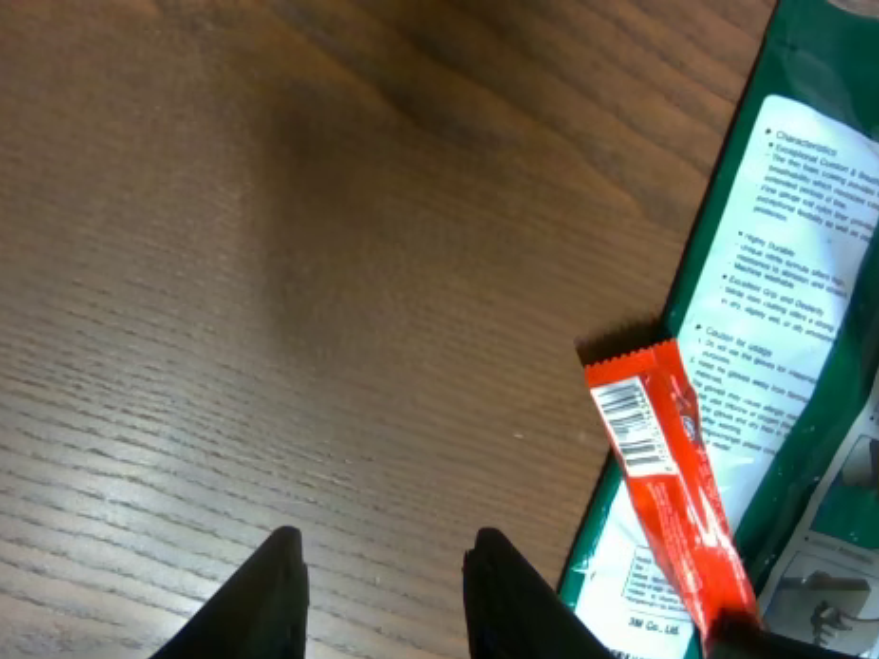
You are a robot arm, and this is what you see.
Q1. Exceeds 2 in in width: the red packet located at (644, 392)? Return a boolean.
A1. false

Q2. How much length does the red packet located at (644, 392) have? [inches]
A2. 3.7

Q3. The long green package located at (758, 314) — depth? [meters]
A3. 0.203

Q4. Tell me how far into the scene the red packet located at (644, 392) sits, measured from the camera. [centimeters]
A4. 19.5

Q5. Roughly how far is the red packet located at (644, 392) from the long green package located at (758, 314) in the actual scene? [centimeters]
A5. 4.9

